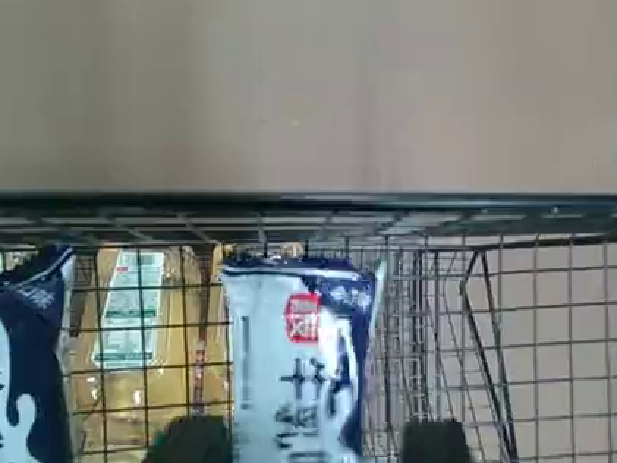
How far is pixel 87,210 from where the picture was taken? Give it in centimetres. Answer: 9.5 centimetres.
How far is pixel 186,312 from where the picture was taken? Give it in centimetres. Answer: 33.6 centimetres.
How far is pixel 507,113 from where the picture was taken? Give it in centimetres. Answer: 55.2 centimetres.
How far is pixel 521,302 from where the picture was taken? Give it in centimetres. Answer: 54.4 centimetres.
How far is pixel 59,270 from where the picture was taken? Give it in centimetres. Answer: 16.7 centimetres.
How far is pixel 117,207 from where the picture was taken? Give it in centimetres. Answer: 9.5 centimetres.
